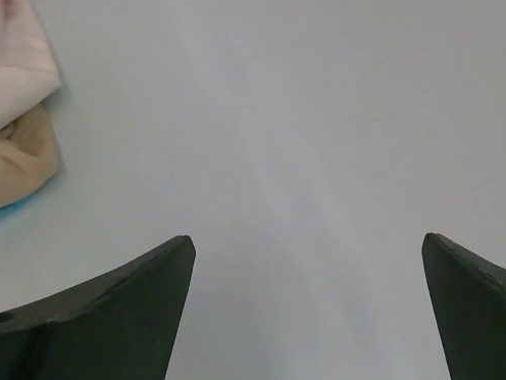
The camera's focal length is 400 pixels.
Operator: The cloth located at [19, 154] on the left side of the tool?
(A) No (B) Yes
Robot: (B)
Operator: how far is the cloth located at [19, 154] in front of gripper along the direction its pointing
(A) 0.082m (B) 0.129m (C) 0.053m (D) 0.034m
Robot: (B)
